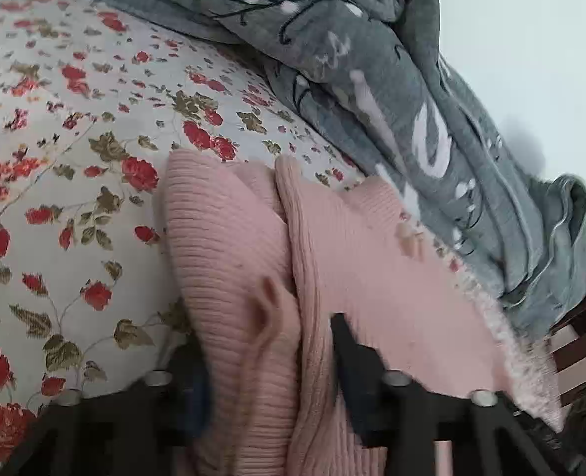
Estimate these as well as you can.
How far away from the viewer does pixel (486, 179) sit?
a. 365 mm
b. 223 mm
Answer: a
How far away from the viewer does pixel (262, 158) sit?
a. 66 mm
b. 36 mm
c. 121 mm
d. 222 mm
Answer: d
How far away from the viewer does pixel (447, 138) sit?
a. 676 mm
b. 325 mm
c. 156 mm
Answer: b
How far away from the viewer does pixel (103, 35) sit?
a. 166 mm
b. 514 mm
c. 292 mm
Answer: a
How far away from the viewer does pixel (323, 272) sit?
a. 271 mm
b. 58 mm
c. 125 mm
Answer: c
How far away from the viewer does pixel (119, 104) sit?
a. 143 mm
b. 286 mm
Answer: a
